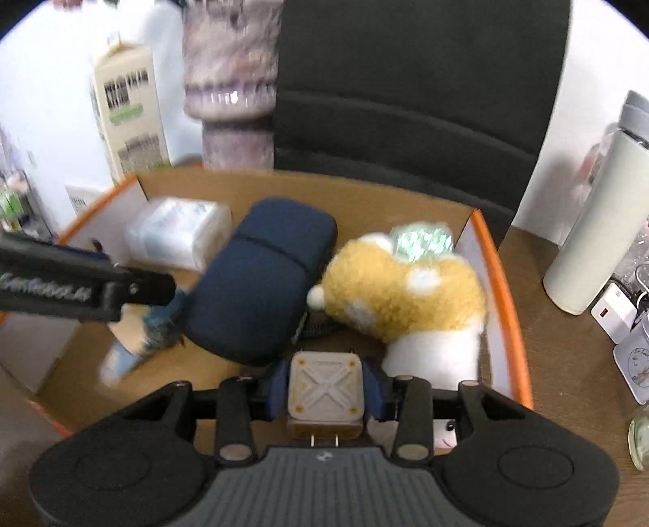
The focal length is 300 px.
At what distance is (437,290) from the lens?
0.158 metres

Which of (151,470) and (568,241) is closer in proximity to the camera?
(151,470)

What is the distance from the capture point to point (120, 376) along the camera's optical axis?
174mm

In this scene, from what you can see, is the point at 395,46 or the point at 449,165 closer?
the point at 395,46

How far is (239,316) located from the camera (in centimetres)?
16.2

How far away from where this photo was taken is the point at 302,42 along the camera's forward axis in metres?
0.205

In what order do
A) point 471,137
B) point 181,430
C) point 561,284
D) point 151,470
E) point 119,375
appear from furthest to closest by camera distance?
1. point 561,284
2. point 471,137
3. point 119,375
4. point 181,430
5. point 151,470

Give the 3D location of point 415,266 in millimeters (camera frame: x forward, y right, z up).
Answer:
(171, 53, 15)

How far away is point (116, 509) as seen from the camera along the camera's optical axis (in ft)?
0.104

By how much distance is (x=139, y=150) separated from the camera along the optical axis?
27.5 centimetres

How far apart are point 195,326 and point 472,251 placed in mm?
193

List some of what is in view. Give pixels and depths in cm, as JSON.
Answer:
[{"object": "square beige charger plug", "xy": [325, 391], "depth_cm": 13.4}]

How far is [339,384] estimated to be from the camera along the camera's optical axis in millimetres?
137

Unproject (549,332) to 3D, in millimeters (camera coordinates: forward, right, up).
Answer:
(226, 210, -38)

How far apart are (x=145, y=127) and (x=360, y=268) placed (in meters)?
0.302

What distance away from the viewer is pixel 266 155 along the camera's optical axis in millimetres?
347

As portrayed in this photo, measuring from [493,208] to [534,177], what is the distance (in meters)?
0.137

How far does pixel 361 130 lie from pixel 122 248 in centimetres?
25.6
